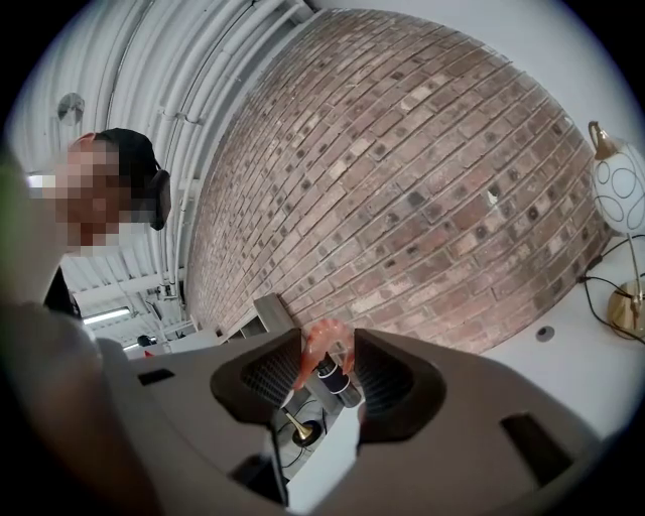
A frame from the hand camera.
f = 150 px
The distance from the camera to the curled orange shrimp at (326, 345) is 0.103 meters.
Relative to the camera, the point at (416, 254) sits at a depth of 0.382 meters.
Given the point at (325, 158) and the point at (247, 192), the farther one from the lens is the point at (247, 192).
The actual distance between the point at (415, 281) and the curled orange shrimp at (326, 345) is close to 0.389 meters.
